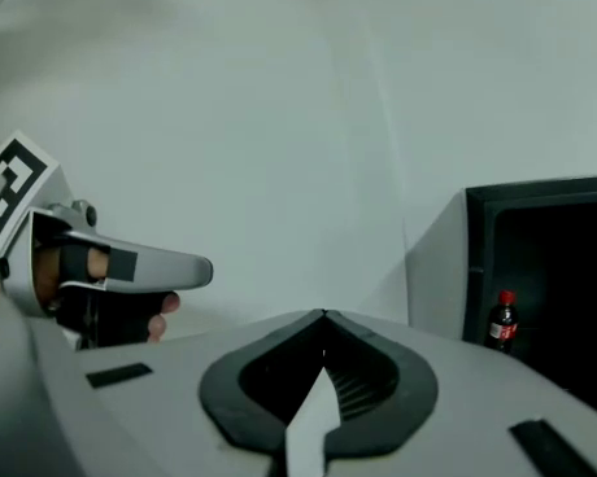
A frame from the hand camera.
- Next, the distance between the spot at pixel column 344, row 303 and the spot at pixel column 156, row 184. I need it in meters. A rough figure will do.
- 0.56 m
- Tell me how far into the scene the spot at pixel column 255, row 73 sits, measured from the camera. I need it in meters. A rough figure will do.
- 0.36 m
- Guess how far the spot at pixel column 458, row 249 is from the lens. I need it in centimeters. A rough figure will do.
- 48 cm
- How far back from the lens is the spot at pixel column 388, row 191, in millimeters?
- 534 mm
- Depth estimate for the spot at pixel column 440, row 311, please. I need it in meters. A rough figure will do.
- 0.55 m
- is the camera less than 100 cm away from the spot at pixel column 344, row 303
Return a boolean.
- true
